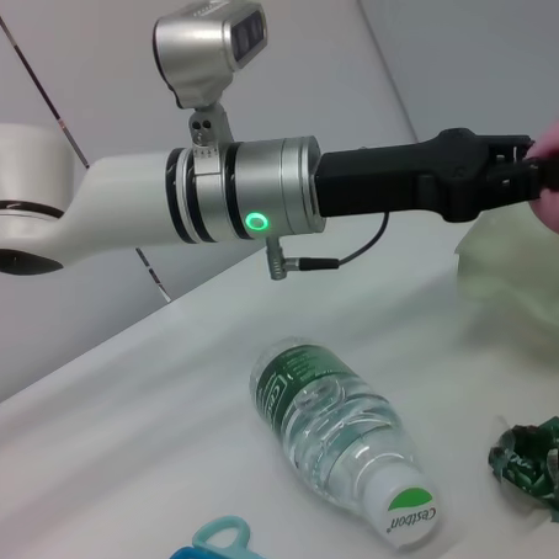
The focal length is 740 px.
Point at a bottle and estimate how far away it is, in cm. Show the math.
Pixel: (336, 431)
Opposite edges: (298, 477), (394, 413)
Span in pixels = sqrt((394 - 298)^2 + (477 - 413)^2) = 115 px
Real span ≈ 5.9 cm
Depth = focal length * real span / span in pixels = 740 * 5.9 / 115 = 38.0 cm
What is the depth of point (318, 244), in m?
0.79
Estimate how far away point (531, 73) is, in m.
0.67
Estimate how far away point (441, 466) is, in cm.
38.9
